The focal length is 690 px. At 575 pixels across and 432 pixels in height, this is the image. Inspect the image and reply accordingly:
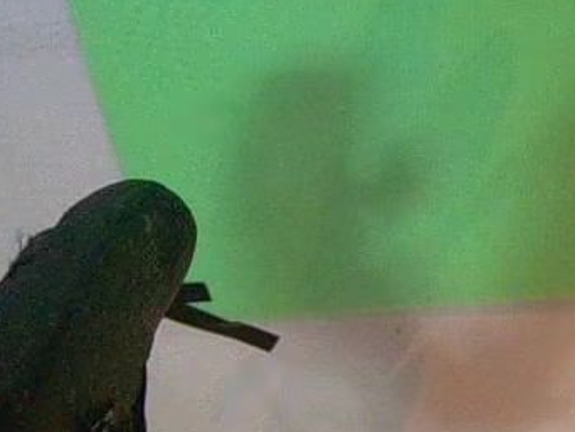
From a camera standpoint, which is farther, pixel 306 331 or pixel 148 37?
pixel 306 331

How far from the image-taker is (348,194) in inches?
14.82

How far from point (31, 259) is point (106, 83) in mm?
278

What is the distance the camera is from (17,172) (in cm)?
38.1

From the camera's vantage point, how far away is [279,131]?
13.95 inches

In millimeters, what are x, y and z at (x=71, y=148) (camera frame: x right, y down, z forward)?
(-113, -36, 370)

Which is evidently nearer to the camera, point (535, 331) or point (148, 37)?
point (148, 37)

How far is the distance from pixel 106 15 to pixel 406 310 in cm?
24.3

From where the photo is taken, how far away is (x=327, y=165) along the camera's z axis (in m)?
0.366

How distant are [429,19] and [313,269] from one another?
0.166 metres

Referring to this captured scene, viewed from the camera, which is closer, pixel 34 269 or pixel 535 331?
pixel 34 269

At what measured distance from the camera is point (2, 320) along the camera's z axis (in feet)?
0.229

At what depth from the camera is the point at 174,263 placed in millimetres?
97

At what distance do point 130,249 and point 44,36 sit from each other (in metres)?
0.278

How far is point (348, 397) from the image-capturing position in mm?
483

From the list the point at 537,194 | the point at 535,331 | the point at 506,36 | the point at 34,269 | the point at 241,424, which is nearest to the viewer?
the point at 34,269

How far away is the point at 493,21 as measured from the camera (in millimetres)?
310

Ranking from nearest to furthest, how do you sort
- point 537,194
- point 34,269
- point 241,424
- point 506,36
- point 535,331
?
1. point 34,269
2. point 506,36
3. point 537,194
4. point 535,331
5. point 241,424

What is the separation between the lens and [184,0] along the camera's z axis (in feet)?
1.028

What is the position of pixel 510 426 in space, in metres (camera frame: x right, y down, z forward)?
(0.160, 0.151, 0.494)

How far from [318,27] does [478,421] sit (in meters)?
0.317

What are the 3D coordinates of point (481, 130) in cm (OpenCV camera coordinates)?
(10.0, -4.4, 34.7)

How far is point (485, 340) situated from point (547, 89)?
182mm
